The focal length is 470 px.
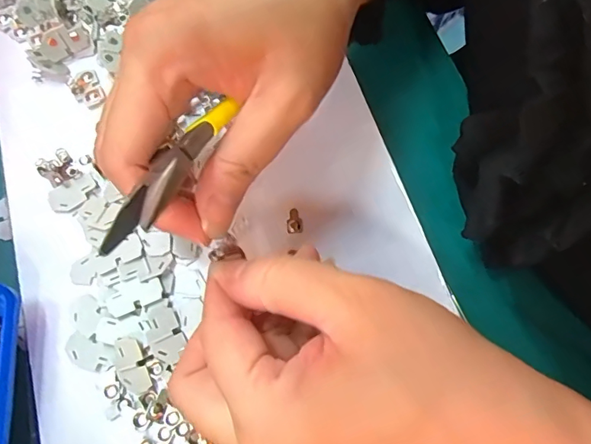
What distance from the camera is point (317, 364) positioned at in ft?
0.450

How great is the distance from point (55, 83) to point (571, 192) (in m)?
0.273

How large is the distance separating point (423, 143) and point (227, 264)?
0.490 feet

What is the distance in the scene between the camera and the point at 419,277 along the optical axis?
0.769 feet

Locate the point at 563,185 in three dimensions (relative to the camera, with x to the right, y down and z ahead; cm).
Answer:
(10.1, -1.4, 17.6)

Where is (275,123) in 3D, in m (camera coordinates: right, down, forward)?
(-0.007, -0.036, 0.169)

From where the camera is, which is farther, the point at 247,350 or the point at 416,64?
the point at 416,64

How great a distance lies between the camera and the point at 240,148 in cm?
16.9

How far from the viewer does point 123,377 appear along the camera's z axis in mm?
219

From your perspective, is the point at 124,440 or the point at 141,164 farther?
the point at 124,440

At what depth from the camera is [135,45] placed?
6.12 inches

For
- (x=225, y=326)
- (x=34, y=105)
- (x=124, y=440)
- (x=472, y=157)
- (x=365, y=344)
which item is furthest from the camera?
(x=34, y=105)

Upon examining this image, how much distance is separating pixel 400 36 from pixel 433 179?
0.266ft

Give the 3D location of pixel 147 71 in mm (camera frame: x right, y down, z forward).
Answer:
(-49, -50, 154)

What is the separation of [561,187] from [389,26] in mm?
125

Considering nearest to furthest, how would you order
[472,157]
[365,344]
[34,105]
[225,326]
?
[365,344]
[225,326]
[472,157]
[34,105]

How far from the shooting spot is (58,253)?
0.792 feet

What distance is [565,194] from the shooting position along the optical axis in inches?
7.02

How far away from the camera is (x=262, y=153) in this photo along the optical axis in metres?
0.172

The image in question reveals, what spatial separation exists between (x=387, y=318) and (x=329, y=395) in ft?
0.093

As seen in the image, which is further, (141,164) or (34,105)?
(34,105)

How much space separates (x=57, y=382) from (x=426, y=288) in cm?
18.5

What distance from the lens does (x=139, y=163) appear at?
16.0 centimetres
